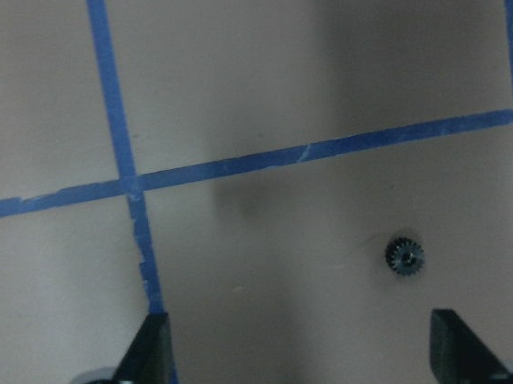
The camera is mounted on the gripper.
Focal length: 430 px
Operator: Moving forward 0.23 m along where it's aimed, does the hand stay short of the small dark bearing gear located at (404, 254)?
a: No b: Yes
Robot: a
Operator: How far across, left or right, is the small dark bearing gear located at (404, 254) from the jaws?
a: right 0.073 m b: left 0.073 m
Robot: a
